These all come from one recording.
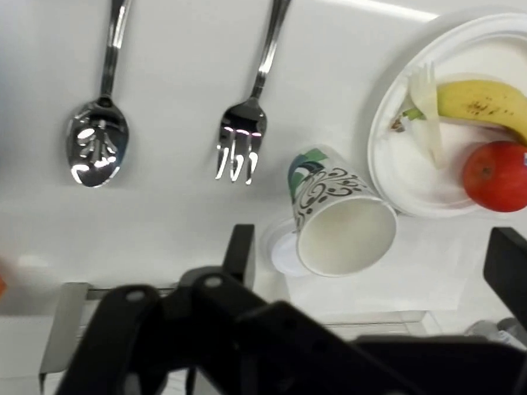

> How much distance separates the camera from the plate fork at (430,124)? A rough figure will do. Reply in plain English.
In camera coordinates, the plate fork at (430,124) has a depth of 420mm.
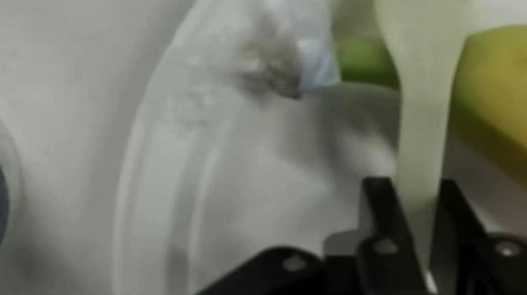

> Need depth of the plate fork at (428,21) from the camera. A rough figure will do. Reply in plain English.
Looking through the camera, the plate fork at (428,21) is about 150mm away.
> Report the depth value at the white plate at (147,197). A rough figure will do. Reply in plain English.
Along the camera's viewing axis, the white plate at (147,197) is 162mm out.
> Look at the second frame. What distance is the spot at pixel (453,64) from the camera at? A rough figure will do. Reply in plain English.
Seen from the camera, the spot at pixel (453,64) lies at a depth of 149mm.
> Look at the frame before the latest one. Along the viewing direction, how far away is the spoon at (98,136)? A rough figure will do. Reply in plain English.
The camera is separated from the spoon at (98,136) by 372mm.
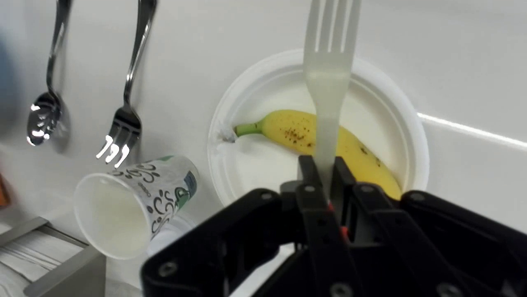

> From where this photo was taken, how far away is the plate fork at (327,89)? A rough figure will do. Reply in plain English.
Looking through the camera, the plate fork at (327,89) is about 167mm away.
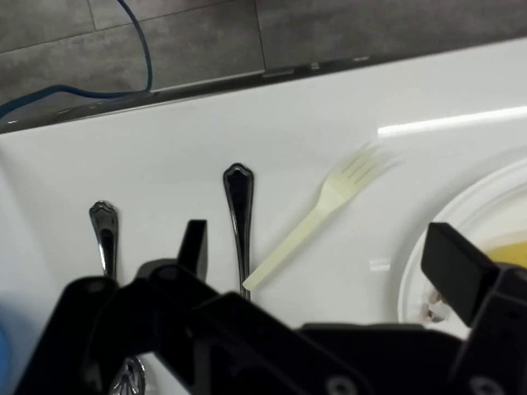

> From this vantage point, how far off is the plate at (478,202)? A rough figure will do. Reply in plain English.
The distance between the lens and the plate at (478,202) is 290mm.
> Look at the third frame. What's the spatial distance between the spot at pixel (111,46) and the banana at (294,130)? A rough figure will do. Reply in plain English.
Going straight from the spot at pixel (111,46) to the banana at (294,130) covers 252mm.
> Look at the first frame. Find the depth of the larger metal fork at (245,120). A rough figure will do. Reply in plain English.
The range from the camera to the larger metal fork at (245,120) is 398mm.
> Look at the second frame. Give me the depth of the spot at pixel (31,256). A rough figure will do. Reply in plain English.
The spot at pixel (31,256) is at a depth of 178mm.
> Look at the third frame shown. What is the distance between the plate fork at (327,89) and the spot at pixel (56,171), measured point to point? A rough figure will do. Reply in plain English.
The vector from the plate fork at (327,89) to the spot at pixel (56,171) has a length of 466mm.
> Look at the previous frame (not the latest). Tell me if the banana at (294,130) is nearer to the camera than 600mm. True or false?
true
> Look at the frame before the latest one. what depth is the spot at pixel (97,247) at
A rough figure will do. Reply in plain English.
The spot at pixel (97,247) is at a depth of 300mm.
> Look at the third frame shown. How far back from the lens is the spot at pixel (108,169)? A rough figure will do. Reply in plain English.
Looking through the camera, the spot at pixel (108,169) is about 429mm away.
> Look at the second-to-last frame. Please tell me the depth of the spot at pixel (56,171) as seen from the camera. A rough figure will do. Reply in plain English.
In camera coordinates, the spot at pixel (56,171) has a depth of 462mm.
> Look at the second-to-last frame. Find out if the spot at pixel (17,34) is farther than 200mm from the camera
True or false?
true
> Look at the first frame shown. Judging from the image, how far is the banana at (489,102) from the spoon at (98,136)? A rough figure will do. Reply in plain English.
The real-world distance between the banana at (489,102) and the spoon at (98,136) is approximately 359mm.
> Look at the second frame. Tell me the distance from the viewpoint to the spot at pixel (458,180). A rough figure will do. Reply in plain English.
The spot at pixel (458,180) lies at roughly 172mm from the camera.
